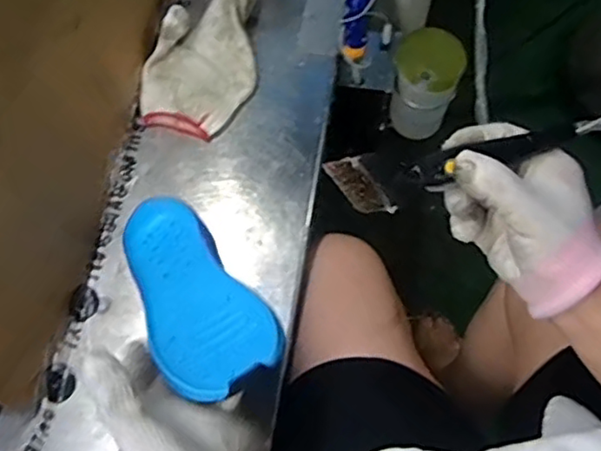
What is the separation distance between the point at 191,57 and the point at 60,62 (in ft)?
0.573

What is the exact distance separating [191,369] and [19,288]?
15.5 centimetres

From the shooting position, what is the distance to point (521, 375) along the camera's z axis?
0.670 m

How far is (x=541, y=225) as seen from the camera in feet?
1.172

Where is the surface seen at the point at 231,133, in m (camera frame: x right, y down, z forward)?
(-0.070, -0.094, 0.658)

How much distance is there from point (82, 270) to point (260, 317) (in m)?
0.208

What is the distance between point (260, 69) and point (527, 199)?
39.4 centimetres

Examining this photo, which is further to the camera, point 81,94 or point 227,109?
point 227,109

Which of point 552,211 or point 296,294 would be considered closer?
point 552,211

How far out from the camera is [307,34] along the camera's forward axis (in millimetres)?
699

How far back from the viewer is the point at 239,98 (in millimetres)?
654

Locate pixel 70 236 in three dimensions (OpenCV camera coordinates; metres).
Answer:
(-0.204, 0.010, 0.572)

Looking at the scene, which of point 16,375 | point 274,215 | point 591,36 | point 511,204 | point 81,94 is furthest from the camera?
point 591,36

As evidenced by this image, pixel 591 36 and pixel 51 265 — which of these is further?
pixel 591 36

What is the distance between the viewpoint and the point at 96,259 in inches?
23.79

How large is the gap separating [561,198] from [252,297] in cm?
24.2

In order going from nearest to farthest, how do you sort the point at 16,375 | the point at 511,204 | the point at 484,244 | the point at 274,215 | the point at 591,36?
the point at 511,204 → the point at 484,244 → the point at 16,375 → the point at 274,215 → the point at 591,36

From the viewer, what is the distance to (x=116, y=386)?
1.364 ft

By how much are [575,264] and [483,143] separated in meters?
0.086

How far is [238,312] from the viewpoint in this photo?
0.495 meters

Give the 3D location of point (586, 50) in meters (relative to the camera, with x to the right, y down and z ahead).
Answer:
(0.619, -0.378, 1.394)

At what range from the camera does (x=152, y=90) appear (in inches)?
26.09

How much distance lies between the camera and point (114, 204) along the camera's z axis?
2.056ft
